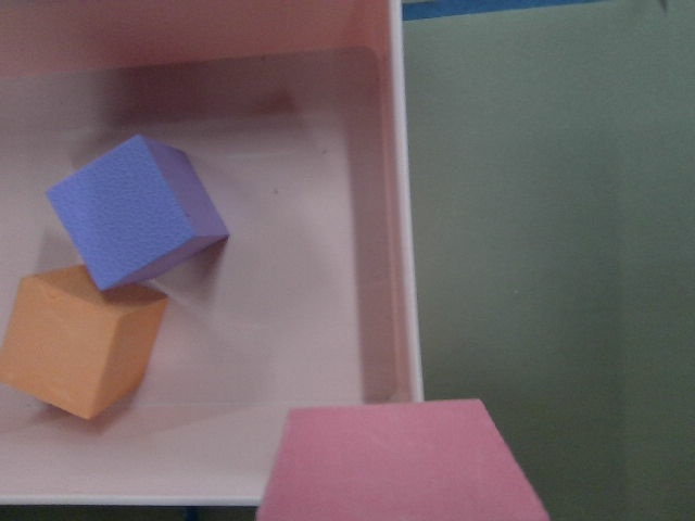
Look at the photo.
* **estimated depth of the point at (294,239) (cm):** 31.8
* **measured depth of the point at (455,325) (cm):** 31.5
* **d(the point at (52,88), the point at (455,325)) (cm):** 30.1
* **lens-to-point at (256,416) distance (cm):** 31.4
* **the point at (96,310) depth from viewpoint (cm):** 27.2
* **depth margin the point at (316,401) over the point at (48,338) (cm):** 4.9
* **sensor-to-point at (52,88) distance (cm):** 32.5
